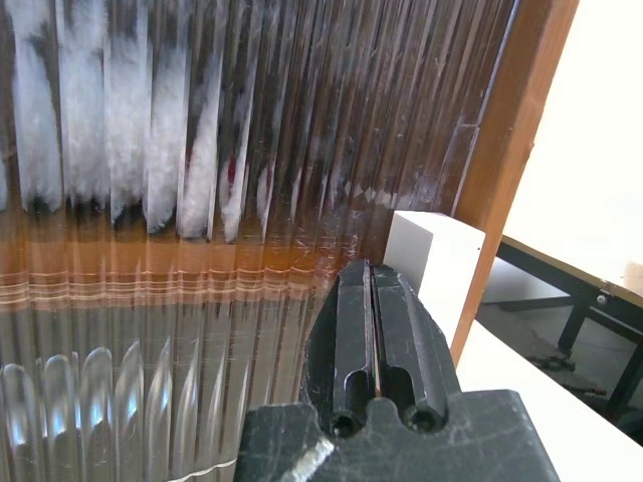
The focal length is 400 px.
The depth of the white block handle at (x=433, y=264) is 11.0 cm.
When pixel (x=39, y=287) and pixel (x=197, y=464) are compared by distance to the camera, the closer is pixel (x=39, y=287).
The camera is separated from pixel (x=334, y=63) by 10.9 cm.
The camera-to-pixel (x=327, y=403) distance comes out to 6.4 cm.
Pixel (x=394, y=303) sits 8.4 cm from the camera.
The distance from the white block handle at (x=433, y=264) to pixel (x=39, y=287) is 11.0 cm.
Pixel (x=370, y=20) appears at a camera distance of 10.8 cm.
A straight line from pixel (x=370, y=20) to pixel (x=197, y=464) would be 16.7 cm long.
